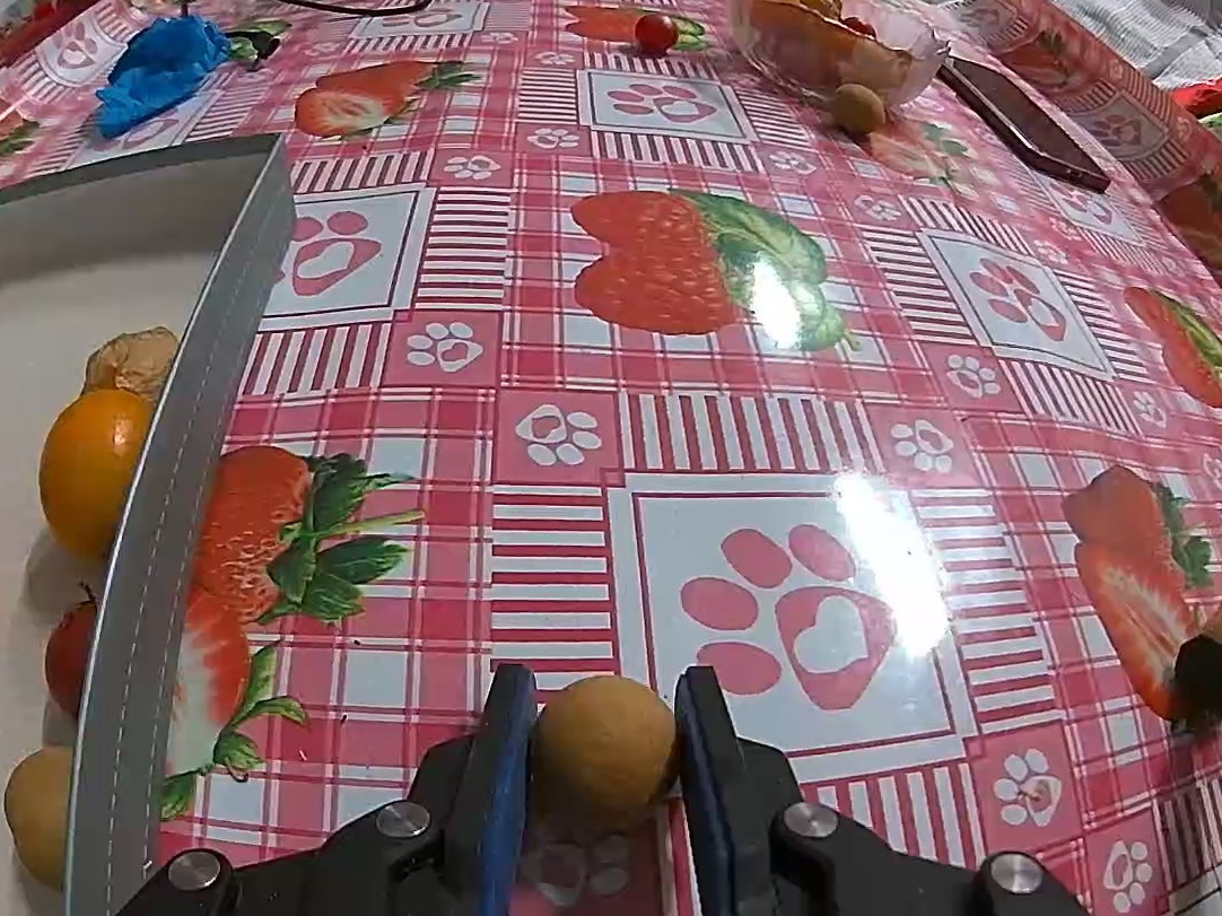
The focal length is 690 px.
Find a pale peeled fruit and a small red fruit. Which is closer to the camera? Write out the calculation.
Pale peeled fruit: pixel (603, 741), depth ~ 9.7 cm
Small red fruit: pixel (653, 27), depth ~ 29.6 cm
Comparison: 9.7 < 29.6
Closer to the camera: pale peeled fruit
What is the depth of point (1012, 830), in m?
0.118
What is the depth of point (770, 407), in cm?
17.4
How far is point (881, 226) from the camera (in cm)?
23.4
